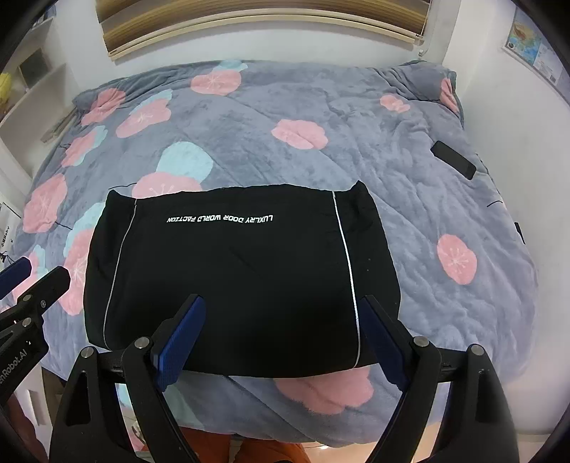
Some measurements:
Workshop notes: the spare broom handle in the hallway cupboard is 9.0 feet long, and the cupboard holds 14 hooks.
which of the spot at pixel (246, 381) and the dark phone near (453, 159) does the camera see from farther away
the dark phone near (453, 159)
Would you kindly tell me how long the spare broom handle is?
The spare broom handle is 9.0 feet long.
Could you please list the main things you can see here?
I can see a black garment with white lettering, a dark phone-like object, a floral bedsheet, a window blind and a gripper with blue pads.
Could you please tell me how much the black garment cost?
I can't tell its price from a photo.
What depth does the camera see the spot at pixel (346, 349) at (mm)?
257 millimetres
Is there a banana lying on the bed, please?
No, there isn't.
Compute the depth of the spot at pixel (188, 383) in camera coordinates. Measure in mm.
263 millimetres
